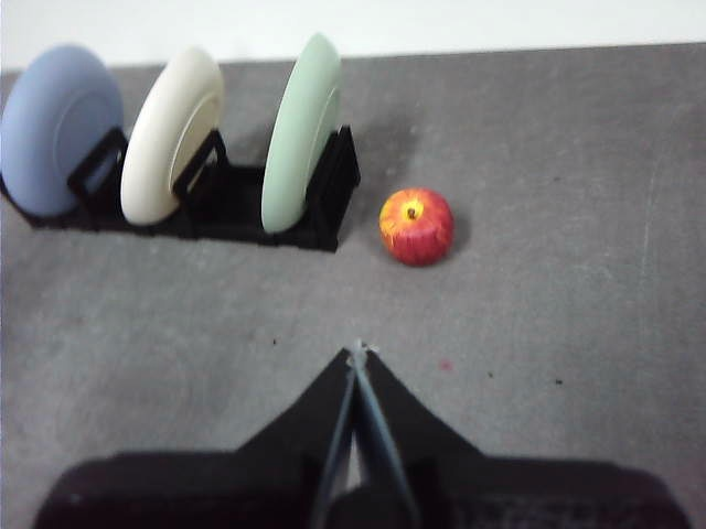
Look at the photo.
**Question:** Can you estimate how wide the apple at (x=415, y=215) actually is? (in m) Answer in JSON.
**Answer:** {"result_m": 0.068}

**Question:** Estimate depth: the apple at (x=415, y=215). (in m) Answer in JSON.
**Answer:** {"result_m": 0.457}

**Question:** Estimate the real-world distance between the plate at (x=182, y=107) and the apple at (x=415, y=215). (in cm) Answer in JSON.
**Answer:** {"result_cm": 23.7}

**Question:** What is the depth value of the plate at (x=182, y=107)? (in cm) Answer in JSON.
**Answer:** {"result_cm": 46.2}

